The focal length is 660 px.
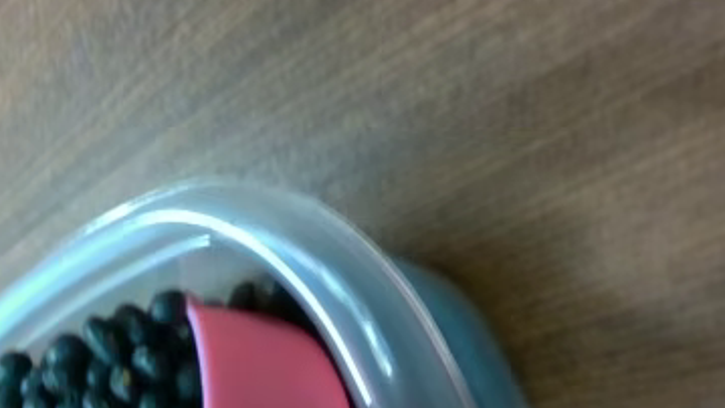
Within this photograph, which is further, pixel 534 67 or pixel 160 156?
pixel 160 156

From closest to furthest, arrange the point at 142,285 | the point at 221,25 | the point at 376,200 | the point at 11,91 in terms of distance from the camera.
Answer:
the point at 142,285
the point at 376,200
the point at 221,25
the point at 11,91

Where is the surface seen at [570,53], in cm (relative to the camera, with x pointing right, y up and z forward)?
(4.1, 3.0, 14.3)

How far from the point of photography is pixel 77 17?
0.231 metres

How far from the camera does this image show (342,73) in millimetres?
172

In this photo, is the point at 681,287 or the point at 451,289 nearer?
the point at 681,287

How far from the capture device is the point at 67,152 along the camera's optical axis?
0.782ft

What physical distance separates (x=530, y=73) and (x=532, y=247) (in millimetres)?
37

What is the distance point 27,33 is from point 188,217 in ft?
0.649

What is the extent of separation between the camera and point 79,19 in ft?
0.759

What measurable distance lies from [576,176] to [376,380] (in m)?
0.077

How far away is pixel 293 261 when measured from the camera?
0.092 m

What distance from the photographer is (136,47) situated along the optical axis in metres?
0.214

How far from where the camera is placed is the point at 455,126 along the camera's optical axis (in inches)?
6.16

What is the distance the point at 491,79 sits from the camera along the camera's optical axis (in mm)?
152

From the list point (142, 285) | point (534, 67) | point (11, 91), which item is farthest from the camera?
point (11, 91)

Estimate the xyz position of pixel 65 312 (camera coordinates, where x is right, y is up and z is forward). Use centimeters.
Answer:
(-6.4, -2.3, 13.2)

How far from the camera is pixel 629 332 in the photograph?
0.139 metres

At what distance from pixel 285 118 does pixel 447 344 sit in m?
0.106

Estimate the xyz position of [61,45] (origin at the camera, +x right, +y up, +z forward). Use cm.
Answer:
(-11.5, 6.1, 23.7)

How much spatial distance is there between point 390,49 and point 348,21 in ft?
0.049

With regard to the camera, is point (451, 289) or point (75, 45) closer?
point (451, 289)

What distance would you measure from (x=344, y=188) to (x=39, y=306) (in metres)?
0.081
